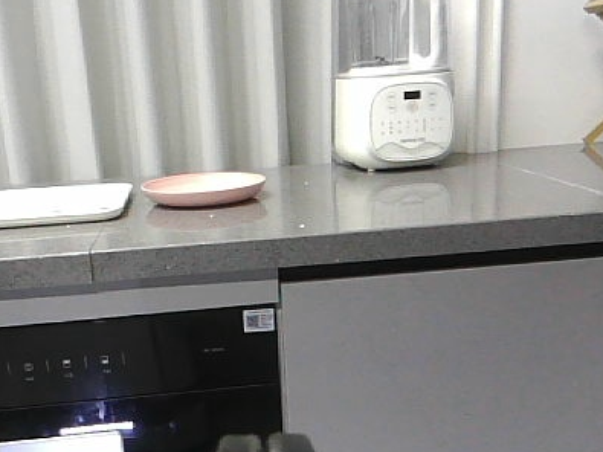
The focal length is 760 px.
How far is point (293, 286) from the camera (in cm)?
96.0
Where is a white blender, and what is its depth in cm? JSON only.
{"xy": [393, 81], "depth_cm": 131.2}
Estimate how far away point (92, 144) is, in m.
1.50
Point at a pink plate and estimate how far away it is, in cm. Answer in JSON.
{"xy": [193, 188], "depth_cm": 124.2}
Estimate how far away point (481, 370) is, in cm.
102.0
